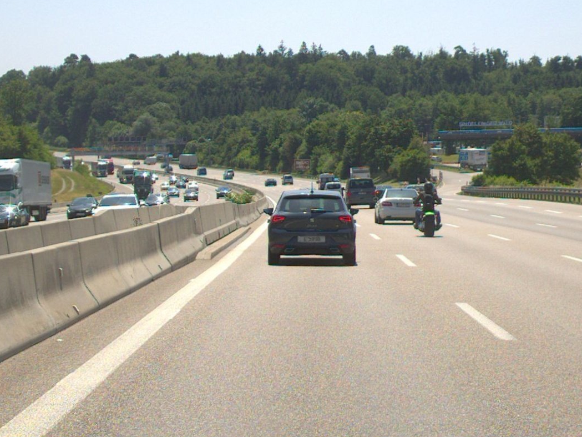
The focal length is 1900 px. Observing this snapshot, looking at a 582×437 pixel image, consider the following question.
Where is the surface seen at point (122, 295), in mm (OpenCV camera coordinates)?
(-2049, 925, 23251)

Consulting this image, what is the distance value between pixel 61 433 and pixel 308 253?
23884mm

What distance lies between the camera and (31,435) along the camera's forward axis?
1135cm

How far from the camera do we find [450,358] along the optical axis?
16.5m

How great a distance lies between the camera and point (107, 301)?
71.7ft

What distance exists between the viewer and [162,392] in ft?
44.9

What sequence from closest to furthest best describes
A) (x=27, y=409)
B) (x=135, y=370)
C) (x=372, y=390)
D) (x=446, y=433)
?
(x=446, y=433) → (x=27, y=409) → (x=372, y=390) → (x=135, y=370)

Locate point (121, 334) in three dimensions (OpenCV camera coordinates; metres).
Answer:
(-1.66, 1.13, 18.66)

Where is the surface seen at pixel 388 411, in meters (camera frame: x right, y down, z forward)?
(0.65, 1.27, 12.60)

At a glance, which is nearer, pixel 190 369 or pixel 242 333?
pixel 190 369

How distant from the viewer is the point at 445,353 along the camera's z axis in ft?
55.5

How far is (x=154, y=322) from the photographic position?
2037 centimetres

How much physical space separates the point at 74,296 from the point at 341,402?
24.7ft

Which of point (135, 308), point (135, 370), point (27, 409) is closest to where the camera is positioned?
point (27, 409)

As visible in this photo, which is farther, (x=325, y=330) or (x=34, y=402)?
(x=325, y=330)

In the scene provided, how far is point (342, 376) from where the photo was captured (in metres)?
14.9

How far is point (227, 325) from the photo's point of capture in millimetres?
19943

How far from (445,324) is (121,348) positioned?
15.6ft

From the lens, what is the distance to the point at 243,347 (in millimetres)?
17433

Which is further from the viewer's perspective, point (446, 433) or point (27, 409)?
point (27, 409)

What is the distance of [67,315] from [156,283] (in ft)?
27.7

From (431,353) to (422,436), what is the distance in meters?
5.50

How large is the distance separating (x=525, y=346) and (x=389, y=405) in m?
4.94
